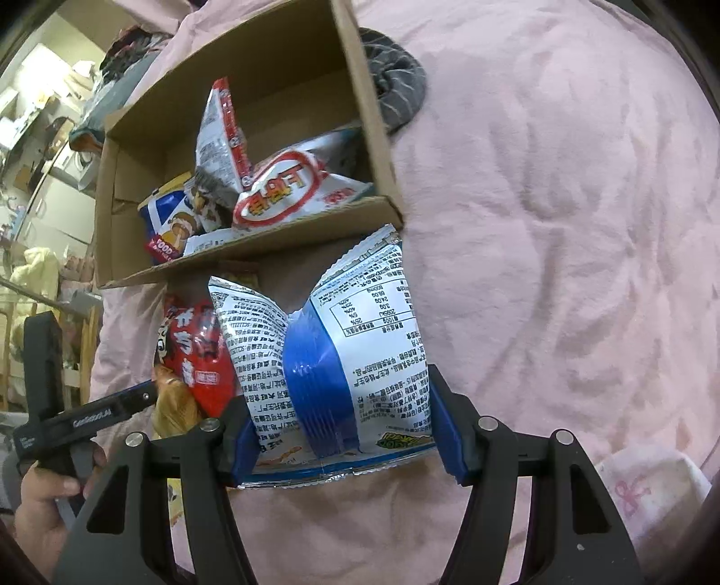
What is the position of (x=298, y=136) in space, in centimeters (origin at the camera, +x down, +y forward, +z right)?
(-14.9, 21.9, -4.6)

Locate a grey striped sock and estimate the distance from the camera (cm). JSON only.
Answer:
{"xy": [396, 95], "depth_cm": 19.3}

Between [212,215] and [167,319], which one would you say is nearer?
[167,319]

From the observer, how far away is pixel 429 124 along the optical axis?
0.21 m

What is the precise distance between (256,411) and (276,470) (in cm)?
3.5

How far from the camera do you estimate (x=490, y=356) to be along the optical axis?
144 millimetres

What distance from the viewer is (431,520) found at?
123mm

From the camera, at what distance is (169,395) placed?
0.531 ft

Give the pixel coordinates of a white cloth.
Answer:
[648,491]

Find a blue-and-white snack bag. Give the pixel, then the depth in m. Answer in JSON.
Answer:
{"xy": [342, 360], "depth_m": 0.084}

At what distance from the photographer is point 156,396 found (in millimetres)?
179

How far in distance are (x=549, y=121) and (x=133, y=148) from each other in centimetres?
44.1

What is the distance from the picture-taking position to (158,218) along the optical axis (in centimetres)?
22.5

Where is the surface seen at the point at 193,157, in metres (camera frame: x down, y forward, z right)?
(-0.168, 0.259, -0.183)

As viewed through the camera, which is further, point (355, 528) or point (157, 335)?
point (157, 335)

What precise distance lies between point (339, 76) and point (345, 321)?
0.25 m

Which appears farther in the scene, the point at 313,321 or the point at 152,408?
the point at 152,408

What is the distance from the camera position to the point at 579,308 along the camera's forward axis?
0.13 meters

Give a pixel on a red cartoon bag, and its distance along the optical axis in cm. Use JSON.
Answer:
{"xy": [194, 347], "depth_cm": 18.3}

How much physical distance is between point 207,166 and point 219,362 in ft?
0.47

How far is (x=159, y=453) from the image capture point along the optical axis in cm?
6.1

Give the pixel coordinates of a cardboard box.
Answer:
(383, 135)
